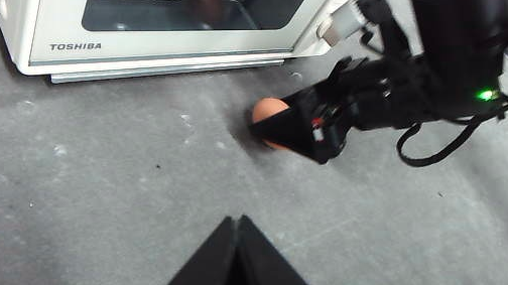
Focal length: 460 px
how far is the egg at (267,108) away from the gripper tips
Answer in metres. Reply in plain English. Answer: The egg at (267,108) lies roughly 0.346 metres from the fingertips.
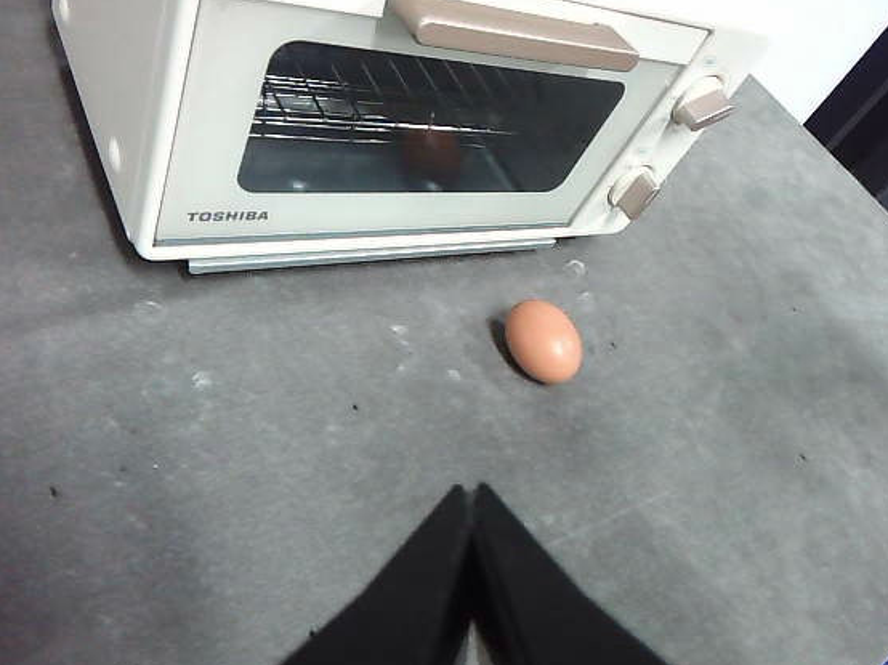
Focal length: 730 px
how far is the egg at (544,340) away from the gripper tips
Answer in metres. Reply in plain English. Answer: The egg at (544,340) lies roughly 0.341 metres from the fingertips.
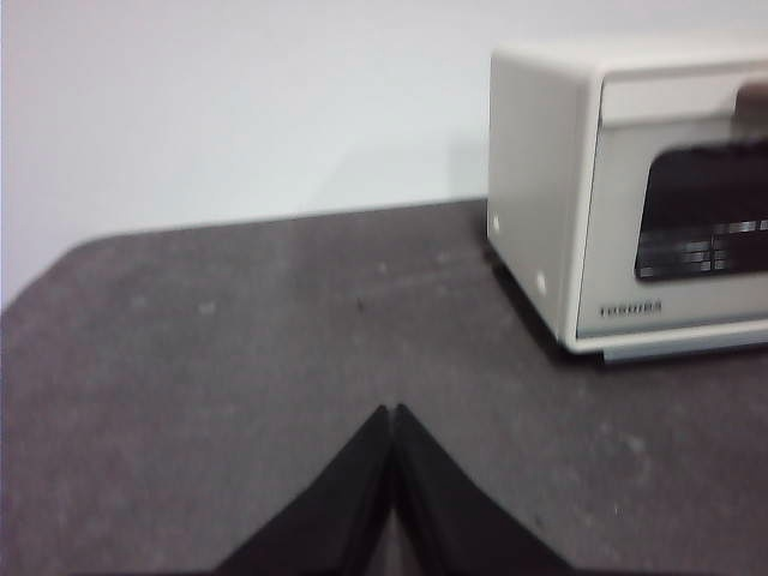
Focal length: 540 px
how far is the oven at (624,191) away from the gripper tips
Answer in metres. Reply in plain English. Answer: The oven at (624,191) lies roughly 0.246 metres from the fingertips.
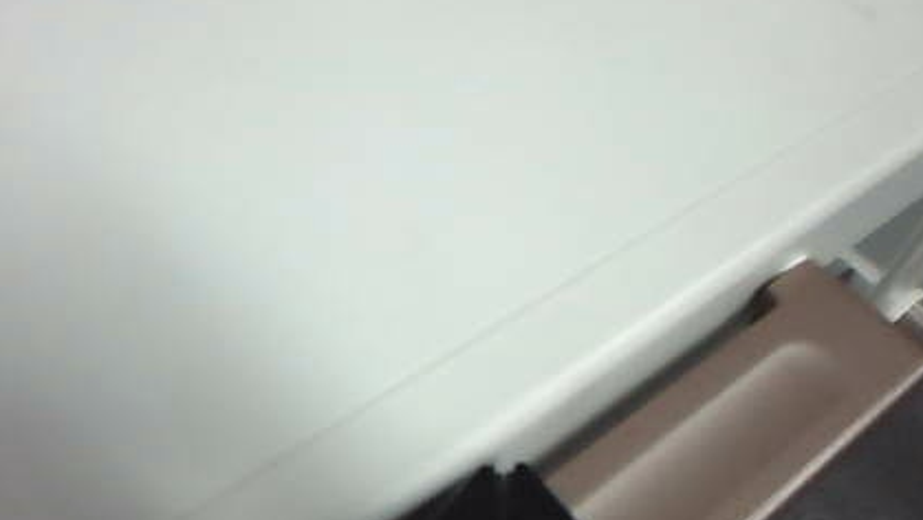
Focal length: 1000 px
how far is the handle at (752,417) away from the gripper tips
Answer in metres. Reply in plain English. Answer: The handle at (752,417) lies roughly 0.043 metres from the fingertips.
